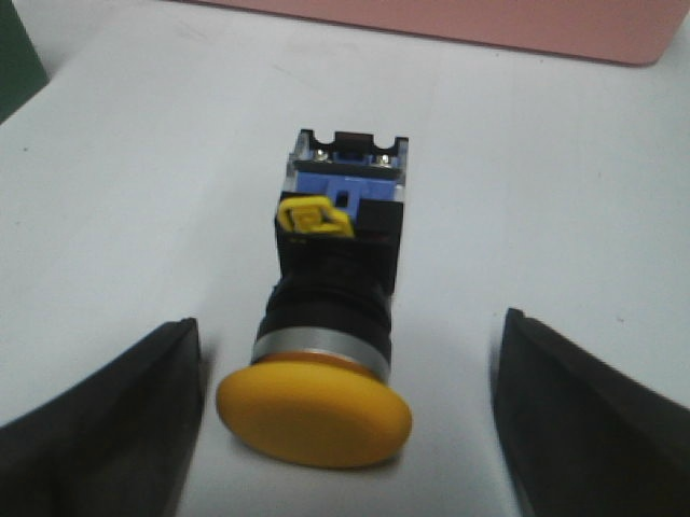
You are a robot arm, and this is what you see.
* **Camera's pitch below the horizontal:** 52 deg
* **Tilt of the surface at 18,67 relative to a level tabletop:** 88 deg
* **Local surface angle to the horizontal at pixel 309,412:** 84 deg
